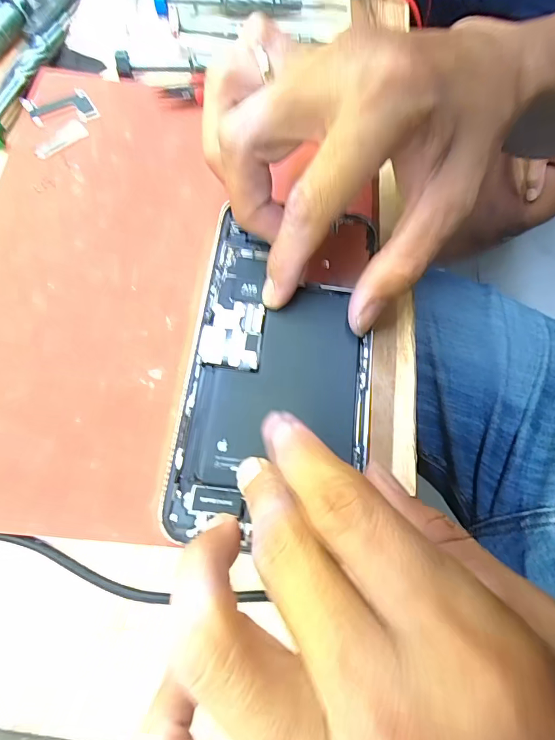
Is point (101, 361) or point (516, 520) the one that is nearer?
point (101, 361)

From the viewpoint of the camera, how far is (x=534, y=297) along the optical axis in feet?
4.241

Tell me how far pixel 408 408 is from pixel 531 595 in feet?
0.288

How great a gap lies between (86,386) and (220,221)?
0.322ft

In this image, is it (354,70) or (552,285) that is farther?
(552,285)

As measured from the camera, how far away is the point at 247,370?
0.569 ft

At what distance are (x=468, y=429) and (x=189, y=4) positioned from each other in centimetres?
38.2

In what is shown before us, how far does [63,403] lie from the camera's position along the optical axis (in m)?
0.167

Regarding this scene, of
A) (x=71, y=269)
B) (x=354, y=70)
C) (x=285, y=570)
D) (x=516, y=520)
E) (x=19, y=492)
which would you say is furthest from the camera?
(x=516, y=520)

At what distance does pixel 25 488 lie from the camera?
6.10 inches

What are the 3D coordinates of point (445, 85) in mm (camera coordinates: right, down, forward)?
(56, -95, 134)

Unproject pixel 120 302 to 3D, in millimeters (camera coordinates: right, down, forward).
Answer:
(-72, -31, 185)

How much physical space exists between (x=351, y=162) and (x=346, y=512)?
112 mm

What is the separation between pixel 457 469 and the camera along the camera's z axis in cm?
36.7

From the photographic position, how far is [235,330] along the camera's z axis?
6.97 inches

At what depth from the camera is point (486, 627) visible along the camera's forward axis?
0.262ft

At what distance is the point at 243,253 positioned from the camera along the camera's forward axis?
0.190 metres

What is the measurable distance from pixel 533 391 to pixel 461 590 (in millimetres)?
310

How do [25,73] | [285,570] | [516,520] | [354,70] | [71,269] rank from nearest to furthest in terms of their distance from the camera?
[285,570], [354,70], [71,269], [25,73], [516,520]

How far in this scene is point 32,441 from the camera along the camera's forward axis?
6.35 inches

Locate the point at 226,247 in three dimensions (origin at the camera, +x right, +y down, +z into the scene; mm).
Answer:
(-24, -58, 191)

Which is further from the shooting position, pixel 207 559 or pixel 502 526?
pixel 502 526

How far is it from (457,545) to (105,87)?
0.288 meters
